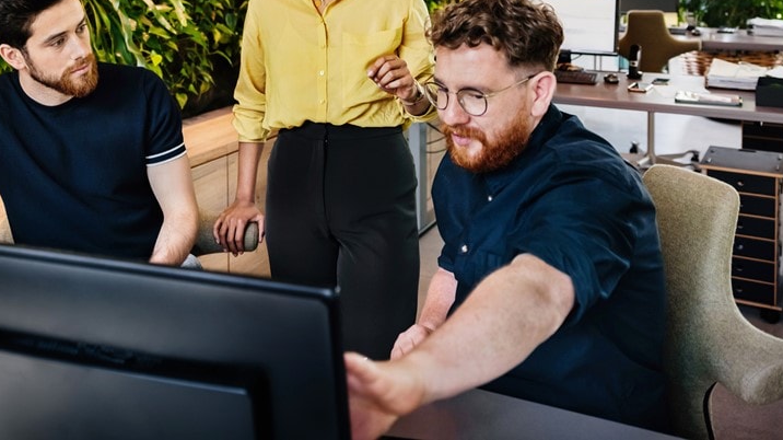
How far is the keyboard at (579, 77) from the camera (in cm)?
477.0
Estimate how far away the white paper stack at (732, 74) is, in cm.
431.2
